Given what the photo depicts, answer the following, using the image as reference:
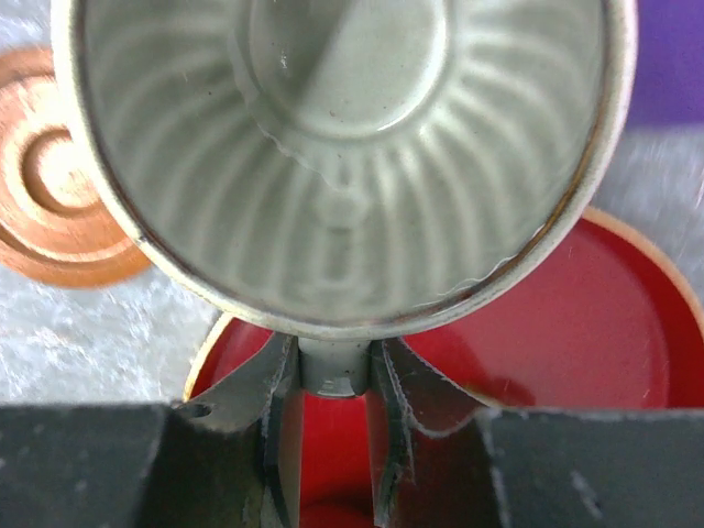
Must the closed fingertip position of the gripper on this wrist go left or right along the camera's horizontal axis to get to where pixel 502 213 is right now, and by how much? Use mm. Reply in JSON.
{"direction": "right", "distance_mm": 38}

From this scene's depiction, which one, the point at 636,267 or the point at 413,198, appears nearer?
the point at 413,198

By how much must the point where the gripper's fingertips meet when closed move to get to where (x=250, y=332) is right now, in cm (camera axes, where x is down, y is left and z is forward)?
(1.9, 5.0, 10.4)

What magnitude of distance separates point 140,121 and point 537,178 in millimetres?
81

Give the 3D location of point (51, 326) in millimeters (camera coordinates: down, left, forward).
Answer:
(33, 158, 245)

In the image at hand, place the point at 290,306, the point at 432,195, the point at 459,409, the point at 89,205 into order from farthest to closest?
the point at 89,205
the point at 432,195
the point at 290,306
the point at 459,409

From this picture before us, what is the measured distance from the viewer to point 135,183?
0.288 ft

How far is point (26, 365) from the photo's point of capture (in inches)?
9.85

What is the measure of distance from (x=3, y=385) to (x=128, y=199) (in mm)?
238

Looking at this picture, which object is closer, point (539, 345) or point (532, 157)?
point (532, 157)

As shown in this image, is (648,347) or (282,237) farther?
(648,347)

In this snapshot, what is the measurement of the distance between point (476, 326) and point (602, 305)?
0.073 meters

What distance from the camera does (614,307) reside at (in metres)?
0.273

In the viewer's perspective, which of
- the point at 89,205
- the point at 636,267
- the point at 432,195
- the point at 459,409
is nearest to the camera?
the point at 459,409

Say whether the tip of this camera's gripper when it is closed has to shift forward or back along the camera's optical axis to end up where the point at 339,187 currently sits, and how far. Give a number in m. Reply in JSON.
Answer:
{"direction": "back", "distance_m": 0.019}

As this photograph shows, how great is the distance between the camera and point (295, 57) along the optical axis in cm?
12.6

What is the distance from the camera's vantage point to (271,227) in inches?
4.51

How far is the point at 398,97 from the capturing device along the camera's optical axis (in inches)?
5.33

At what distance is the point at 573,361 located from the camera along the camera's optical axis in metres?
0.283

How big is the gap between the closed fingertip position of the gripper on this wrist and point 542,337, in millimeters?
173

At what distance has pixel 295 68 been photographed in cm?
12.7

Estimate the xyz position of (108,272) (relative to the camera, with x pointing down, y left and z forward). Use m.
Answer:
(0.004, 0.119, 0.228)

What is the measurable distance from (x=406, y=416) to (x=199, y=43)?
0.094 m

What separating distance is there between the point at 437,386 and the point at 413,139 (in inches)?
2.95

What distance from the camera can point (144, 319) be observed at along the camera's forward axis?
9.79 inches

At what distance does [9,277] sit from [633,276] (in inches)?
13.00

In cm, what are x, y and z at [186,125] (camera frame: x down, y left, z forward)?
(-3.1, 3.7, 10.4)
